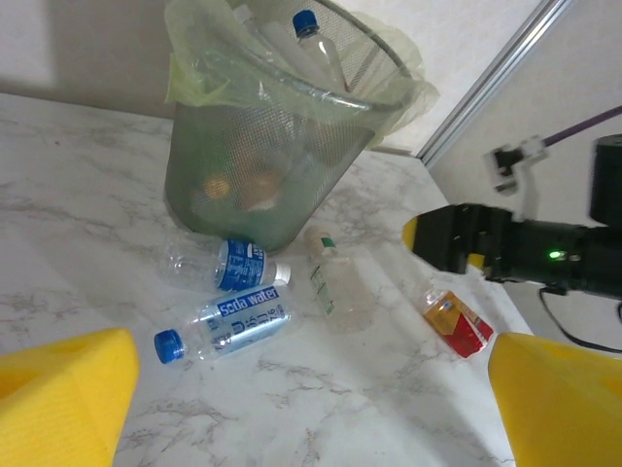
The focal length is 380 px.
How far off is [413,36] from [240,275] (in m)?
0.560

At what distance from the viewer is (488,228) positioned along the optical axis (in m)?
0.332

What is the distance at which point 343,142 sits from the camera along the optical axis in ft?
1.285

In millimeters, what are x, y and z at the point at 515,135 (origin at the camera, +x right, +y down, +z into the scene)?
(449, -209, 823)

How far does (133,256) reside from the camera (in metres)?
0.466

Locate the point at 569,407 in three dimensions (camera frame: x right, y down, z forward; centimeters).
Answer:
(4.7, 3.1, 6.8)

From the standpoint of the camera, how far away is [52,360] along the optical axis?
75 millimetres

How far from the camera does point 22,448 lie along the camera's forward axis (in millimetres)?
61

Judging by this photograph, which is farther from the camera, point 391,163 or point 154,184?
point 391,163

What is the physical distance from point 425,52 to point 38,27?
0.642 meters

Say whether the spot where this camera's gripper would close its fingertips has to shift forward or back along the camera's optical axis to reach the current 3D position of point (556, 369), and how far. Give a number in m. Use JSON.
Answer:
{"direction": "back", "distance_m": 0.023}

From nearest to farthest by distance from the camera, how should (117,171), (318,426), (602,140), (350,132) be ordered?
(602,140), (350,132), (318,426), (117,171)

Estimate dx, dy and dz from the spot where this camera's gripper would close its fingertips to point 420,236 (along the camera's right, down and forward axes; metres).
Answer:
(0.102, -0.025, 0.258)

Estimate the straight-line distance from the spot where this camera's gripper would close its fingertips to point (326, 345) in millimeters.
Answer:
428

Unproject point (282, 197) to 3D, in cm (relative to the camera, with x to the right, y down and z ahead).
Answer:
(-3.2, -4.0, 45.2)

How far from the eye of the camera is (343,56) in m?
0.520

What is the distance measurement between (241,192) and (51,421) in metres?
0.382

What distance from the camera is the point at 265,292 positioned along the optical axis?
44.8 centimetres

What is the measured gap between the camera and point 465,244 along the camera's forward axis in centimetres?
32.9

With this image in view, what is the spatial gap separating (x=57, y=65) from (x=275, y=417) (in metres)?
0.568

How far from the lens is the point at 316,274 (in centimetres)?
56.0

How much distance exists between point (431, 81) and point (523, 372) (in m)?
0.841

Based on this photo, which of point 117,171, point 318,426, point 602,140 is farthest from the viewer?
point 117,171

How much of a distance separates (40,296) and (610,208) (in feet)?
1.702

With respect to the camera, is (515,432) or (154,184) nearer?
(515,432)

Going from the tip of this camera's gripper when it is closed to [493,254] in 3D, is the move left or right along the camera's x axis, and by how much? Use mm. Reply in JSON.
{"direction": "right", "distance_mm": 157}

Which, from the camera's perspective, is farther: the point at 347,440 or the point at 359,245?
the point at 359,245
